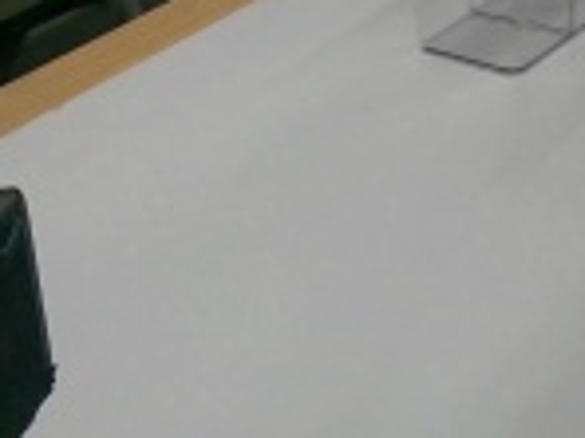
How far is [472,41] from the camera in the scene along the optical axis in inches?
15.33

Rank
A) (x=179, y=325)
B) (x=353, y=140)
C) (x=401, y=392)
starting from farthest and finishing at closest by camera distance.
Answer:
(x=353, y=140), (x=179, y=325), (x=401, y=392)

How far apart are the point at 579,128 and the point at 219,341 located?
0.166 metres

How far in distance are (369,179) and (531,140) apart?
66 mm

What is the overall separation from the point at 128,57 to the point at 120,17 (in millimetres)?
1438

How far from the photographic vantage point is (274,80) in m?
0.415

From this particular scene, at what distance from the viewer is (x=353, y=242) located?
0.991 ft

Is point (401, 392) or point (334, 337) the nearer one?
point (401, 392)

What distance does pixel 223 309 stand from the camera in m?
0.288

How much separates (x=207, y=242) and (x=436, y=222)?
0.277 ft

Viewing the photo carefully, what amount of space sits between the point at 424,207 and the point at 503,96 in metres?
0.081

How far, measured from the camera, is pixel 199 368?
0.876 ft

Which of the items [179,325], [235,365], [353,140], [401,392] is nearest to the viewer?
[401,392]

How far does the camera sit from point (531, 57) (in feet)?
1.241

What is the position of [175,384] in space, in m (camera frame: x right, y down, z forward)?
(-0.035, 0.051, 0.264)

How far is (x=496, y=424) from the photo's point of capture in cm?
22.6

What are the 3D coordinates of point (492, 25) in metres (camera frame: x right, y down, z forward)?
(0.090, -0.086, 0.379)

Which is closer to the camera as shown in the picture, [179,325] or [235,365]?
[235,365]

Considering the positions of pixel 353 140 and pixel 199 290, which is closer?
pixel 199 290

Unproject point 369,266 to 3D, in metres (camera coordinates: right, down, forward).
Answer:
(0.027, 0.016, 0.290)

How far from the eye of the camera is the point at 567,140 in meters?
0.327

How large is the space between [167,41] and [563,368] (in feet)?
1.169

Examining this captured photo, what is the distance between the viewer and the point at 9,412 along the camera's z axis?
84 millimetres
